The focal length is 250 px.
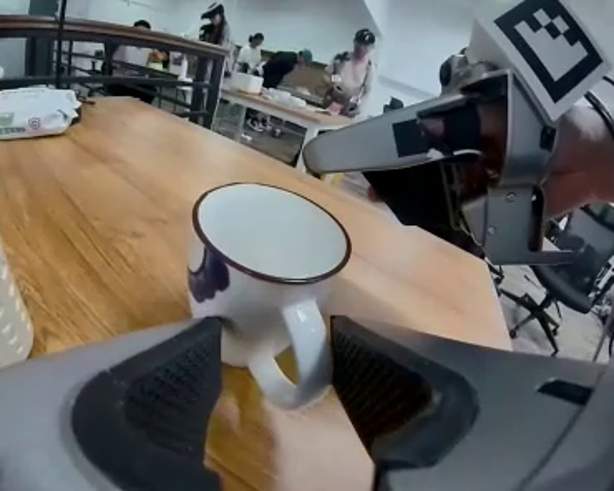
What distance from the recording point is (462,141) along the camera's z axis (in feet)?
0.375

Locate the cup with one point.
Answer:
(268,256)

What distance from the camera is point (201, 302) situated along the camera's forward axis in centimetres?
10.6

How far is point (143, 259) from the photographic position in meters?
0.182

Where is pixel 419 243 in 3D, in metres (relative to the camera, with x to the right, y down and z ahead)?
(0.168, 0.000, 0.369)

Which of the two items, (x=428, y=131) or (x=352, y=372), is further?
(x=428, y=131)

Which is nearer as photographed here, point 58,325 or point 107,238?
point 58,325

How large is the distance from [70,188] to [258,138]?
3462 millimetres

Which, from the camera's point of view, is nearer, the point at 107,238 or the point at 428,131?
the point at 428,131

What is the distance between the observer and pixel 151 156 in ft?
1.040

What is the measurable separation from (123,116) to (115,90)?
2.434 m

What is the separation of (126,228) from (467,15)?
5093 millimetres

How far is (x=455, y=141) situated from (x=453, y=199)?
40 millimetres

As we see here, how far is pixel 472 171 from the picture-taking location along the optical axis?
125 millimetres

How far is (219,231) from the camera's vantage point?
0.325 feet

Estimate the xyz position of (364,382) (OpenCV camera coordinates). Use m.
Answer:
(0.020, 0.047, 0.083)

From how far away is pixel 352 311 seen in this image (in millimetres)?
224

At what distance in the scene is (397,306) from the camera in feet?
0.809
